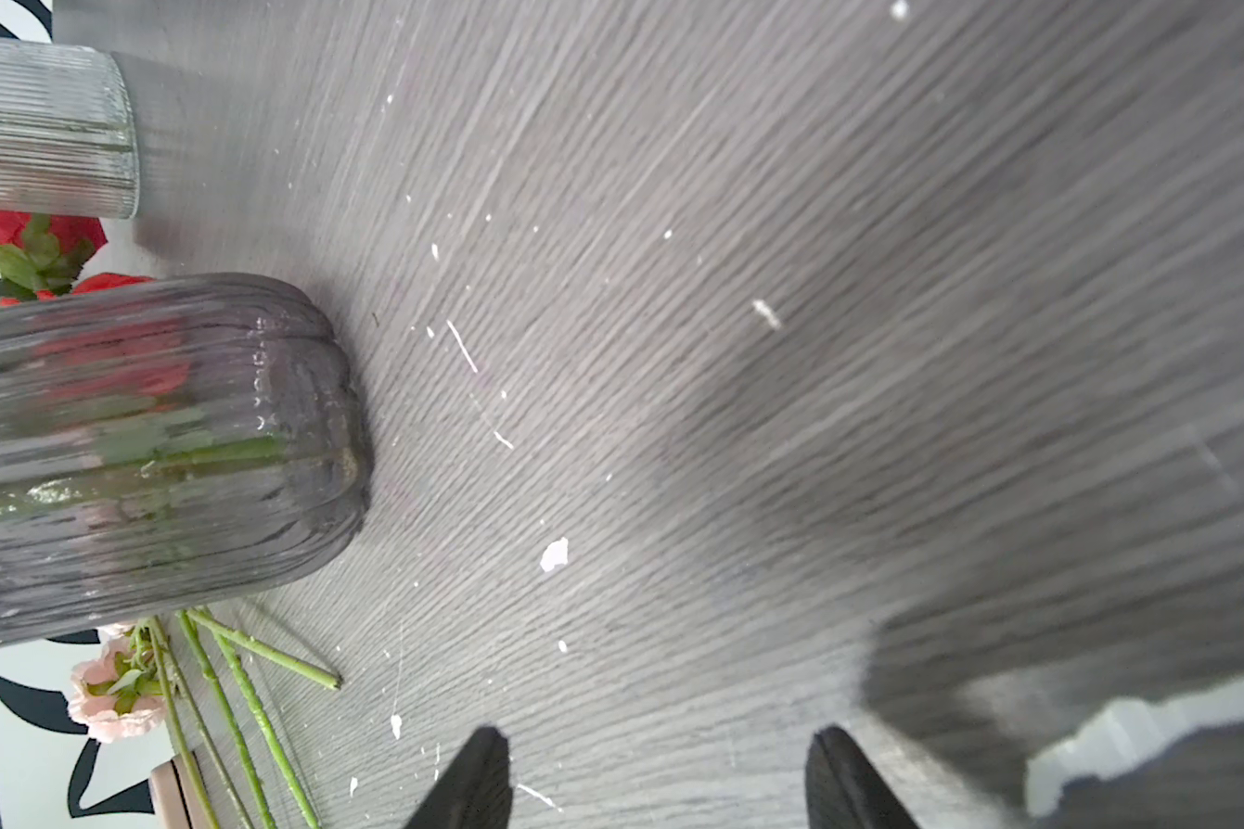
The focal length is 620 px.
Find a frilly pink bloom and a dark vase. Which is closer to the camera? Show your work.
Frilly pink bloom: at (92, 709), depth ~ 51.5 cm
Dark vase: at (80, 462), depth ~ 16.0 cm
Compare the depths: 16.0 < 51.5
Closer: dark vase
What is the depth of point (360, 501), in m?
0.21
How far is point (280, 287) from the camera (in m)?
0.21
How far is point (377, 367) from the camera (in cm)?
19.5
